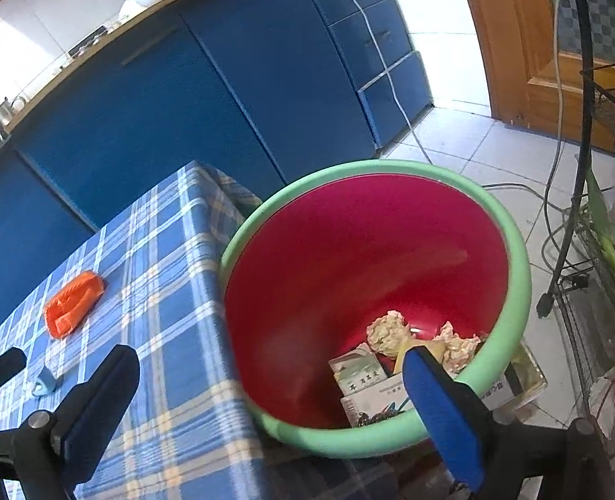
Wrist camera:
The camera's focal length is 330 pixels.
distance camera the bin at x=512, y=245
17.2 cm

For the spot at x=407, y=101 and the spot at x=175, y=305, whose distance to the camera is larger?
the spot at x=407, y=101

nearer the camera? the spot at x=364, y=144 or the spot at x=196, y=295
the spot at x=196, y=295

